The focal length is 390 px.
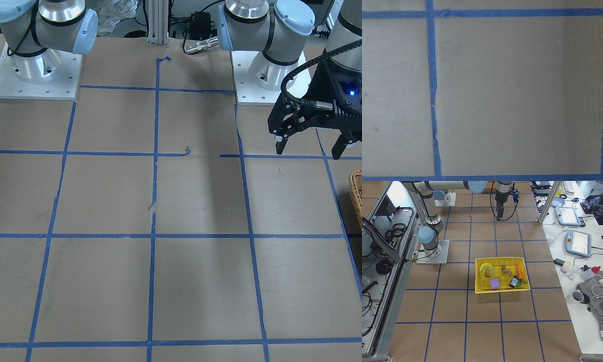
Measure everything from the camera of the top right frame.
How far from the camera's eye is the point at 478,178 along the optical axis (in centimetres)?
58.0

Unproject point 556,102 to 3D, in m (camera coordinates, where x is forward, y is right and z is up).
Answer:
(0.530, 0.102, -0.016)

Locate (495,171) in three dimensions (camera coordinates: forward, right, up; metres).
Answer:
(0.574, 0.020, -0.116)

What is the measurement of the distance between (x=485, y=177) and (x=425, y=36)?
0.713 ft

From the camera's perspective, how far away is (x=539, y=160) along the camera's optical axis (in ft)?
1.841

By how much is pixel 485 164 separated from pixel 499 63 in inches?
5.91

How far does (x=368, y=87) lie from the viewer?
0.555 metres

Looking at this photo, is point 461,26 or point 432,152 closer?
point 461,26

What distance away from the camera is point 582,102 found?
20.71 inches

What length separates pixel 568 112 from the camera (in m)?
0.533

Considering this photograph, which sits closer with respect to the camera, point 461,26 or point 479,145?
point 461,26

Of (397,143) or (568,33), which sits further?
(397,143)

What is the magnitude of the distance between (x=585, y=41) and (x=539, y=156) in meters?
0.176

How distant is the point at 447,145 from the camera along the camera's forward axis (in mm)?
569

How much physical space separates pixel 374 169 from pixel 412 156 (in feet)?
0.193

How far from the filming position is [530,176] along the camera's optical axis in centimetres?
57.0

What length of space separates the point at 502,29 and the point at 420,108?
6.19 inches

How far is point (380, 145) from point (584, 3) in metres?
0.341

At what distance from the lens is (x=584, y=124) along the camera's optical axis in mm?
536

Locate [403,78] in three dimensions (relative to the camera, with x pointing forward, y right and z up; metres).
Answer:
(0.545, -0.104, 0.016)

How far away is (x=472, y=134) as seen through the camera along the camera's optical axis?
0.560m
